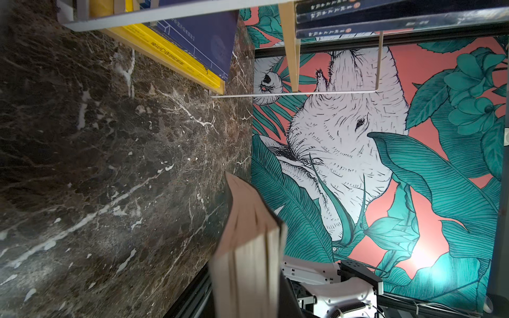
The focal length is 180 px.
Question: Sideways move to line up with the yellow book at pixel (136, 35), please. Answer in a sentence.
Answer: The left/right gap between the gripper fingers and the yellow book at pixel (136, 35) measures 12.0cm left.

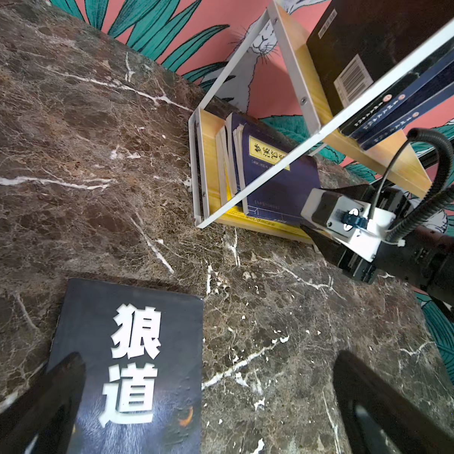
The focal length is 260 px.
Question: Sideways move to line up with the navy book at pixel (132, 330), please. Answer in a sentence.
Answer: The left/right gap between the gripper fingers and the navy book at pixel (132, 330) measures 7.2cm left.

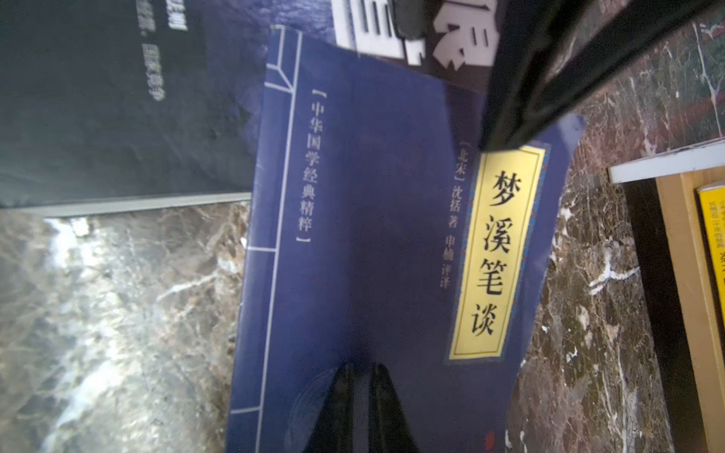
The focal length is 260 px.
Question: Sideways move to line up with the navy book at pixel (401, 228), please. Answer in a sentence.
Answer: The left/right gap between the gripper fingers and the navy book at pixel (401, 228) measures 1.8cm right.

